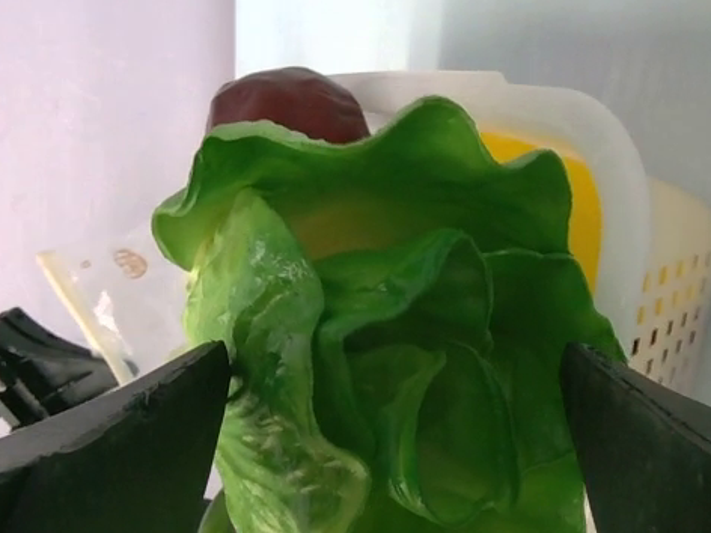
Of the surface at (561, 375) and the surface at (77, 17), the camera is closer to the surface at (561, 375).
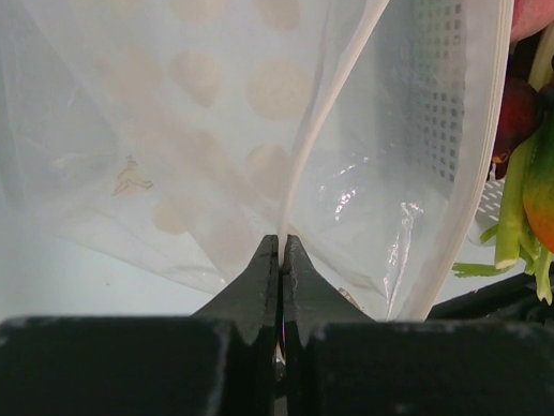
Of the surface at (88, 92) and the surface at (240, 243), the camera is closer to the surface at (88, 92).
